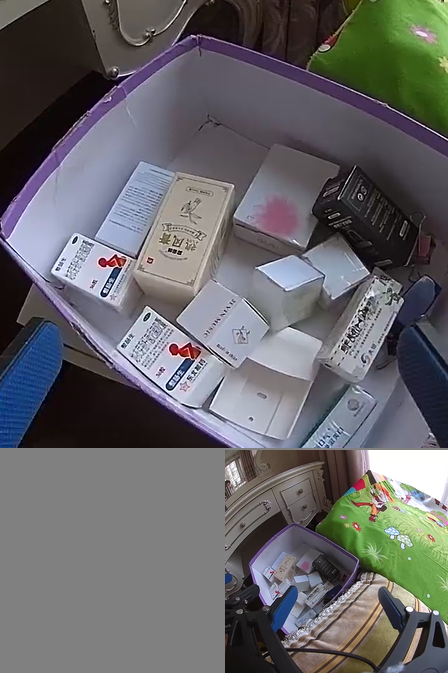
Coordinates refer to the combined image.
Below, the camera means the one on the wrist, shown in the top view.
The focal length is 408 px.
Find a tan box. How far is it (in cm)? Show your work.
Pixel: (184, 243)
Edges: (162, 298), (206, 177)
Size in pixels = sqrt((206 - 162)**2 + (298 - 177)**2) = 129 px
Actual size ~ 10.3 cm
Distance = focal length * actual size / size in pixels = 408 * 10.3 / 129 = 32.6 cm
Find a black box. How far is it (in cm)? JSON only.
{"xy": [365, 216], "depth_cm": 29.7}
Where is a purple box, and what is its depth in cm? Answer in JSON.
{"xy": [77, 144], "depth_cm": 29.5}
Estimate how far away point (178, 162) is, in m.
0.407
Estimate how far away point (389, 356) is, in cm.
29.0
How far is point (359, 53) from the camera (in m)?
0.309
